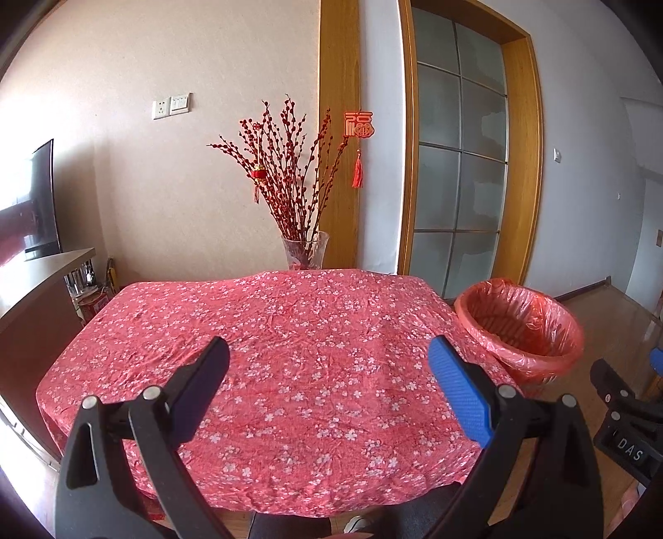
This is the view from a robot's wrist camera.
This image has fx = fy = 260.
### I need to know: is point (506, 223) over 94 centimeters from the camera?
Yes

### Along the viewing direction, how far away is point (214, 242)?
96.7 centimeters

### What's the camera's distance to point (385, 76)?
80.4 centimeters

